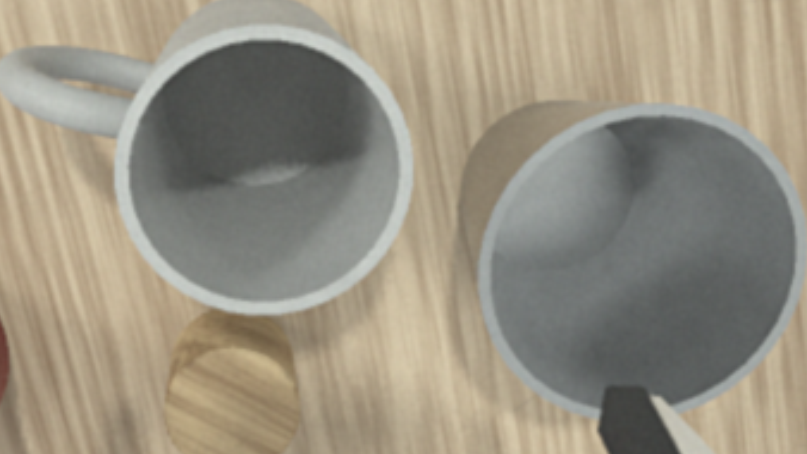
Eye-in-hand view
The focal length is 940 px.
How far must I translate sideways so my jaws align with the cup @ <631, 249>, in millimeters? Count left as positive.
-114
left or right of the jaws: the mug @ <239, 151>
left
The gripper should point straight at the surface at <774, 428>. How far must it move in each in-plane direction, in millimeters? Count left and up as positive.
[-177, -129]
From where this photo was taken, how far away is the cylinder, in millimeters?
290
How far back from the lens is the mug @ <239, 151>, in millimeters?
305
